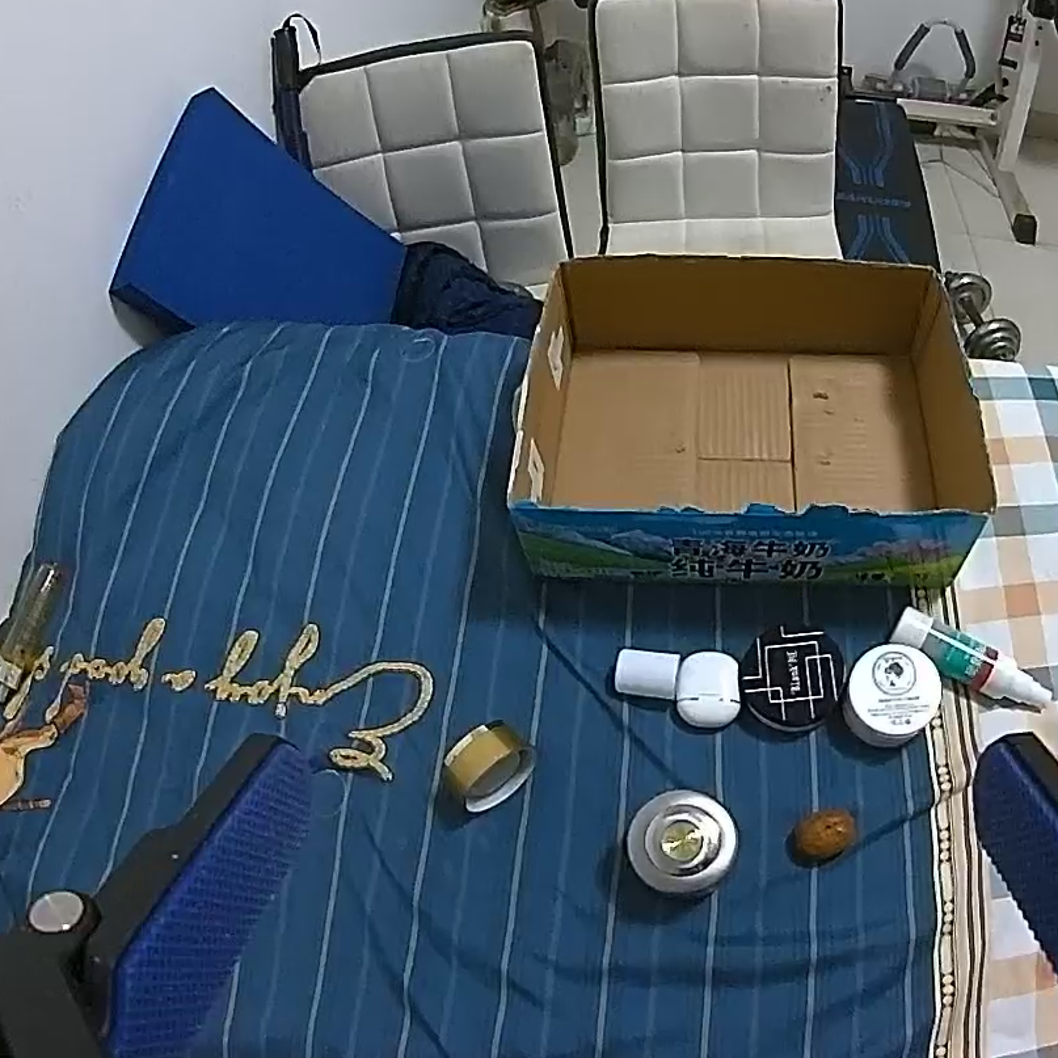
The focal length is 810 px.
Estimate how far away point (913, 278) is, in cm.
61.9
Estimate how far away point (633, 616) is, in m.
0.558
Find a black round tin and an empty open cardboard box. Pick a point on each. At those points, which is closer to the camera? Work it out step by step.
Black round tin: pixel (793, 678), depth ≈ 52.0 cm
Empty open cardboard box: pixel (747, 413), depth ≈ 64.9 cm
Compare the depths: 52.0 < 64.9
Answer: black round tin
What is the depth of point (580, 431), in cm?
64.3
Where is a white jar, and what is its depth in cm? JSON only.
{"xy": [888, 695], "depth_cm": 49.6}
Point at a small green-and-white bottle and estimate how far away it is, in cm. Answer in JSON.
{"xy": [966, 658], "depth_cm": 51.3}
